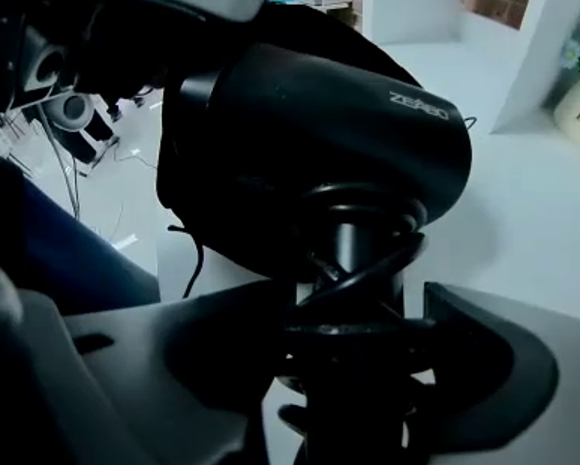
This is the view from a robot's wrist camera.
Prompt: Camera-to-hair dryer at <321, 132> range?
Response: 7.3 cm

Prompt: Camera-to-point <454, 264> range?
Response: 13.9 cm

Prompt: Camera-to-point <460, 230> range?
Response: 14.7 cm

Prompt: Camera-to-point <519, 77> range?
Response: 10.5 cm

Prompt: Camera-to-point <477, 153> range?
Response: 16.7 cm

